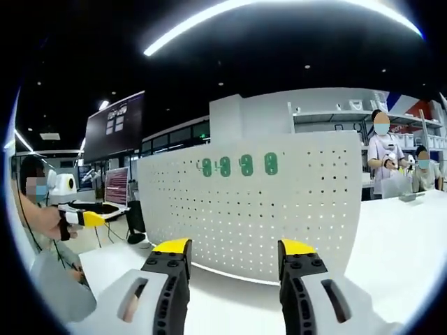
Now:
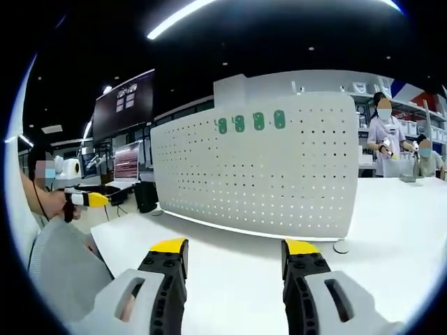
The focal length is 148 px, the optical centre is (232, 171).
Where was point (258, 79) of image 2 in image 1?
[254, 100]
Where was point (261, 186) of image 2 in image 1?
[249, 235]
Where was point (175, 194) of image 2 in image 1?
[162, 230]
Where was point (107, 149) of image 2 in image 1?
[102, 165]
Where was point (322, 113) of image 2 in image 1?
[321, 154]
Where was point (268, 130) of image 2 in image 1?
[258, 175]
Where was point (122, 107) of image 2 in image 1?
[112, 130]
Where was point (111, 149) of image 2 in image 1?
[106, 164]
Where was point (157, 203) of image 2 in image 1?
[145, 234]
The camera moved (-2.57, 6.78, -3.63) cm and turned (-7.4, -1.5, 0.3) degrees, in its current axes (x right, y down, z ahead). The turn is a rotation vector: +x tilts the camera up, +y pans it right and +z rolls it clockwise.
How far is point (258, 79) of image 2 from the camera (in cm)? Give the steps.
In image 1: (254, 100)
Lens distortion: too large to triangulate
Depth: about 264.3 cm
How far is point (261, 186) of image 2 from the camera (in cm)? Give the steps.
In image 1: (249, 235)
Lens distortion: too large to triangulate
Depth: about 37.3 cm
